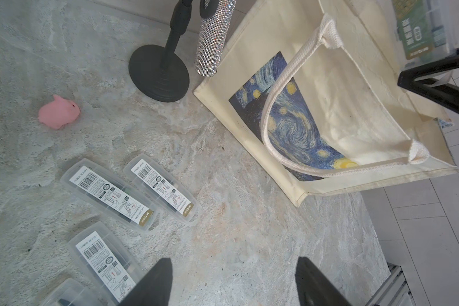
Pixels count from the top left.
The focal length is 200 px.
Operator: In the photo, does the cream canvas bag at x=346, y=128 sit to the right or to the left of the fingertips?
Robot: Right.
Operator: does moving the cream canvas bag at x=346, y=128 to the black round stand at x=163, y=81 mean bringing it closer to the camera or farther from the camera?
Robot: Farther.
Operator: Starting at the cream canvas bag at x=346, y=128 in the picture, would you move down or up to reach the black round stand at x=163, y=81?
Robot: Up.
